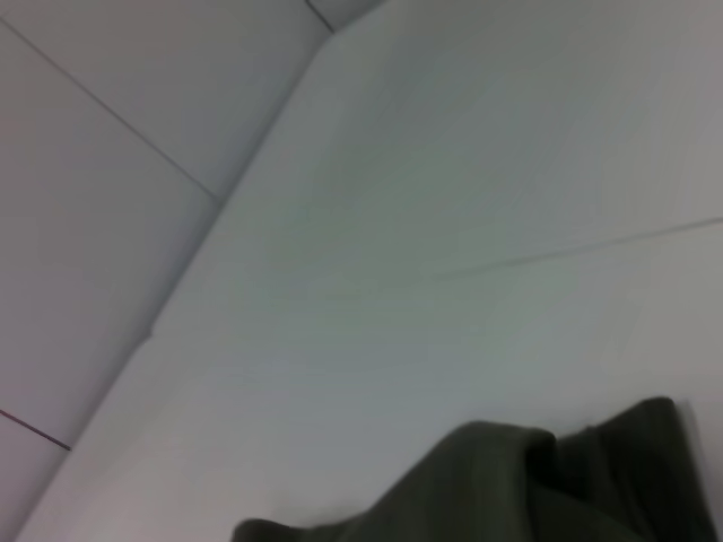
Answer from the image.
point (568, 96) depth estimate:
53.4 centimeters.
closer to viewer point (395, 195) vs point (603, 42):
Point (603, 42).
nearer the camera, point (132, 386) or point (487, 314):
Point (487, 314).
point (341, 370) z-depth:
51.1 centimeters.
